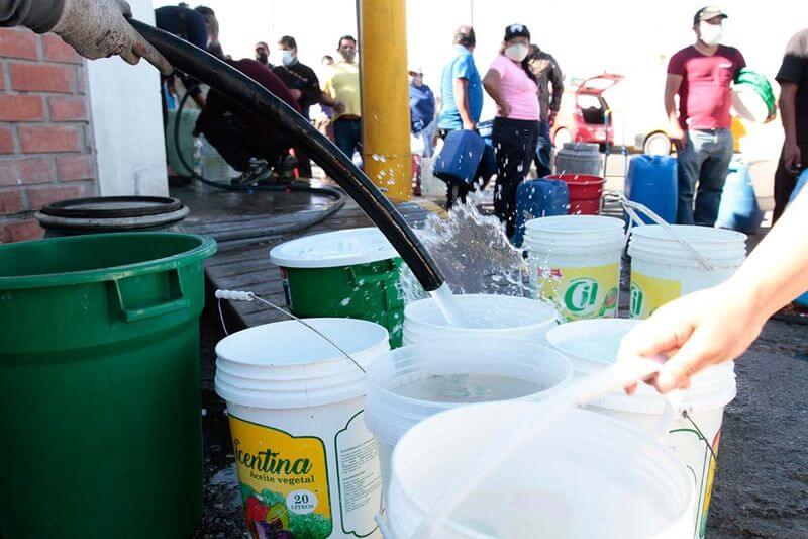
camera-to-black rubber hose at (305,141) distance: 1.5 m
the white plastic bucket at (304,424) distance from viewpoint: 1.4 m
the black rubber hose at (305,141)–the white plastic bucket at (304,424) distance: 0.5 m
